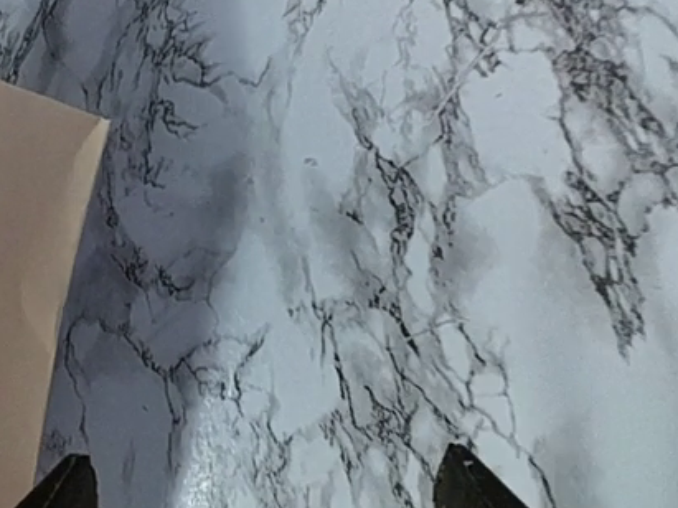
Q1. Find the distance between the desk seen at (x=408, y=218) and the spot at pixel (x=522, y=325). (Unit: millimeters) A rough figure will do. Say it as you would aloud.
A1. fifty-nine millimetres

Q2. Out of the spot at pixel (x=522, y=325) and the spot at pixel (x=157, y=9), which is closer in?
A2. the spot at pixel (x=522, y=325)

Q3. Which is at less depth: the spot at pixel (x=657, y=482) or the desk seen at (x=408, y=218)?
A3. the spot at pixel (x=657, y=482)

